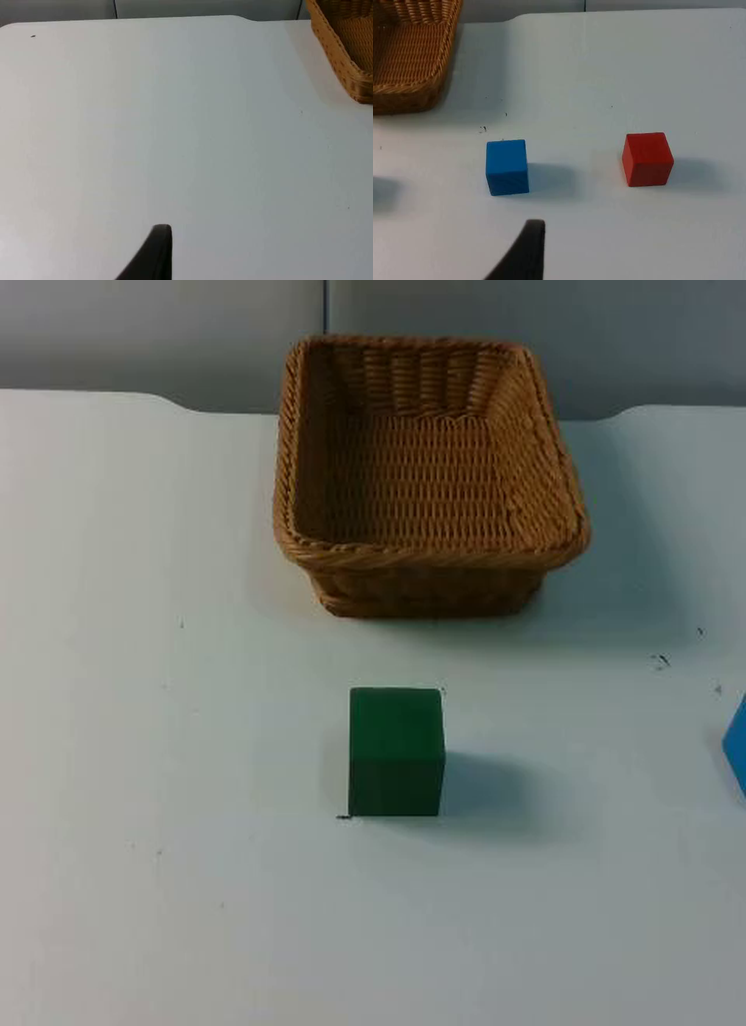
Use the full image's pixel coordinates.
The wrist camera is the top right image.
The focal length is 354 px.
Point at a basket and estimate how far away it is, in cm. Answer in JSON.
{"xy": [414, 65], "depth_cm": 62.7}
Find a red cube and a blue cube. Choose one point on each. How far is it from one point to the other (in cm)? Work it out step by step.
Red cube: pixel (647, 158), depth: about 42.5 cm
Blue cube: pixel (507, 166), depth: about 42.0 cm
Difference in the image plane: about 16.7 cm
Depth difference = 42.5 - 42.0 = 0.5 cm
Straight-line distance = sqrt(difference in the image plane^2 + depth difference^2) = sqrt(16.7^2 + 0.5^2) = 16.7 cm
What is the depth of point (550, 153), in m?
0.500
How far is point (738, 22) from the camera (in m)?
0.712
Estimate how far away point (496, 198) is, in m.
0.453
